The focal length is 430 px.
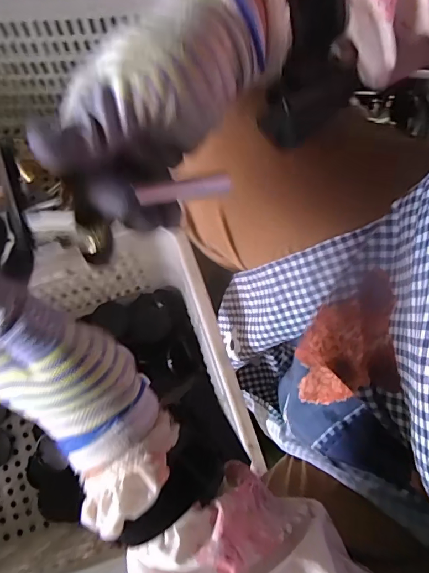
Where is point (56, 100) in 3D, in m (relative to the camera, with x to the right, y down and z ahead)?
(-0.280, -0.326, 0.779)

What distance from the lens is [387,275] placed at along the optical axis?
0.328 meters

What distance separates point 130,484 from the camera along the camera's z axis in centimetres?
20.8

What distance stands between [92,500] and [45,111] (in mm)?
771

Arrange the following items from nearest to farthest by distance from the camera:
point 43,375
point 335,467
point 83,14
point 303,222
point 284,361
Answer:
point 43,375 → point 335,467 → point 303,222 → point 284,361 → point 83,14

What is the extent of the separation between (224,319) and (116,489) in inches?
13.34

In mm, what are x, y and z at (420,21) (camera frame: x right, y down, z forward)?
(124, -159, 277)

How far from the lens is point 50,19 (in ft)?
2.057

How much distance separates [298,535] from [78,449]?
12.7 cm

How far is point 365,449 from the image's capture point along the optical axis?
34.0cm

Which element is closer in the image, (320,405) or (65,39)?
(320,405)

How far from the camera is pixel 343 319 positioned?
1.080 feet

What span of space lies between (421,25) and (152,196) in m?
0.195

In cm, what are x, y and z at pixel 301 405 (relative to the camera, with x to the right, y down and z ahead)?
(7.7, 10.5, 37.7)

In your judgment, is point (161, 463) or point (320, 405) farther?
point (320, 405)

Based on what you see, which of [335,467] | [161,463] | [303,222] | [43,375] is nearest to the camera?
[43,375]

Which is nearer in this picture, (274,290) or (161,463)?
(161,463)

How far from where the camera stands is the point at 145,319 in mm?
672

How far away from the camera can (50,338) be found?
0.190m

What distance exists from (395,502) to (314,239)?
22.5 centimetres

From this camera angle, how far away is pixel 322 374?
36.7 centimetres

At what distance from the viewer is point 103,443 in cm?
21.5

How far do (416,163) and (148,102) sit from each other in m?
0.284
